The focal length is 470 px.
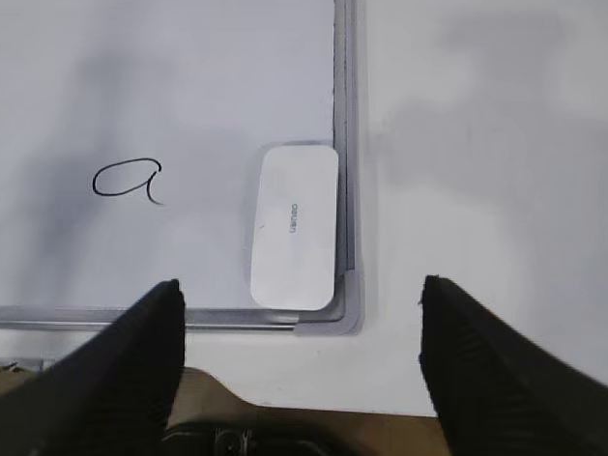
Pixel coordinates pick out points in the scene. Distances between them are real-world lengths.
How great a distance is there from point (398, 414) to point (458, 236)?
0.456 ft

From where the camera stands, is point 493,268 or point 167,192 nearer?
point 493,268

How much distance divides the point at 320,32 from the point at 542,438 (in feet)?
1.450

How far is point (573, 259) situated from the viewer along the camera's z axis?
34.9 cm

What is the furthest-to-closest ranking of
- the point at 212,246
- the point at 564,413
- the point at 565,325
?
the point at 212,246 → the point at 565,325 → the point at 564,413

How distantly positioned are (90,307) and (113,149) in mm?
148

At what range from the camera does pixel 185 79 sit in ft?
1.506

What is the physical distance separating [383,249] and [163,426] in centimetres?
28.6

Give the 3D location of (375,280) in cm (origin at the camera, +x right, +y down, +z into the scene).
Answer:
(5.6, 4.1, 37.1)

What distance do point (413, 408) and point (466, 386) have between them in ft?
0.870

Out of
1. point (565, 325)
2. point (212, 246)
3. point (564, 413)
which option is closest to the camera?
point (564, 413)

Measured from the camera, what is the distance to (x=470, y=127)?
0.398 metres

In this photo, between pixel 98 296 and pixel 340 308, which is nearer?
pixel 340 308

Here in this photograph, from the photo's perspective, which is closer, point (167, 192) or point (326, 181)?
point (326, 181)

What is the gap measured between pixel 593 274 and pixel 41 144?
0.491 m

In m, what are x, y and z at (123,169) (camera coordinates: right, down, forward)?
(-0.165, -0.054, 0.434)

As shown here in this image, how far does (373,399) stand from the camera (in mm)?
344

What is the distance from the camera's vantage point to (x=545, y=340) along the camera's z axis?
336 mm

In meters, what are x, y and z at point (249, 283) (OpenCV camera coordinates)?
(-0.043, 0.044, 0.377)

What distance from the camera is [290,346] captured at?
36.6 centimetres

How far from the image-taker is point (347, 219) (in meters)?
0.382

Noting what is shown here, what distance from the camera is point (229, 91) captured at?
446 mm

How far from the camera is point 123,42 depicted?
0.489 meters
